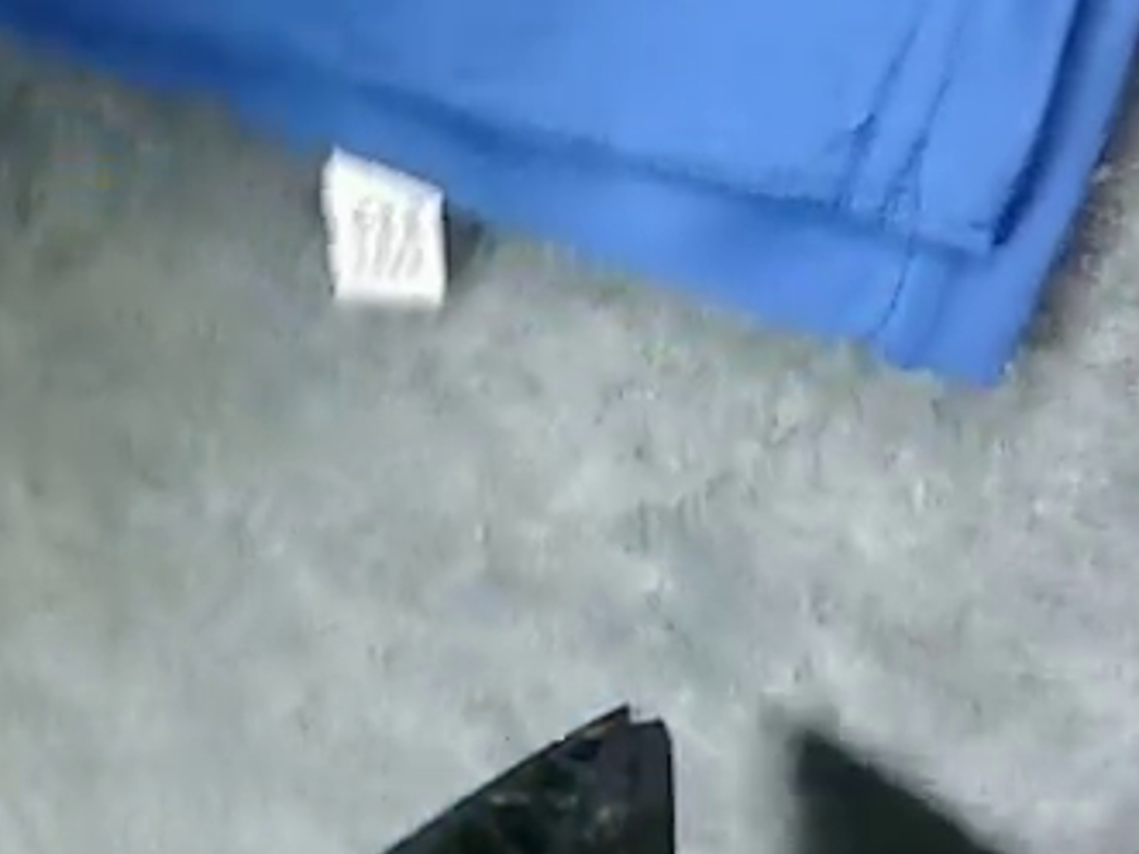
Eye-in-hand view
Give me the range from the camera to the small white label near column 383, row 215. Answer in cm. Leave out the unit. 20.0
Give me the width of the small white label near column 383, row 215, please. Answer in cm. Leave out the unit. 1.4
